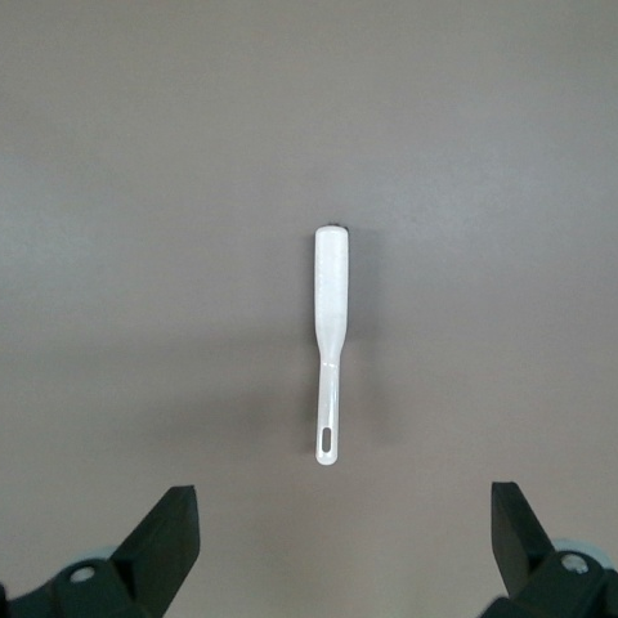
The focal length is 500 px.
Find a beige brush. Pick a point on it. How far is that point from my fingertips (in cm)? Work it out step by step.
Where the fingertips would meet: at (345, 492), depth ≈ 16.4 cm
Beige brush: at (332, 310), depth ≈ 58.4 cm
Ahead = object depth − fingertip depth = 58.4 − 16.4 = 42.0 cm
Right of the fingertips ≈ -4.2 cm
Down from the fingertips ≈ -6.0 cm
Distance = √(ahead² + right² + down²) = √(42.0² + (-4.2)² + (-6.0)²) = 42.6 cm
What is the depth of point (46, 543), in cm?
66.3
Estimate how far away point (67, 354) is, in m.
0.638
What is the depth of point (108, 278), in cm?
62.6
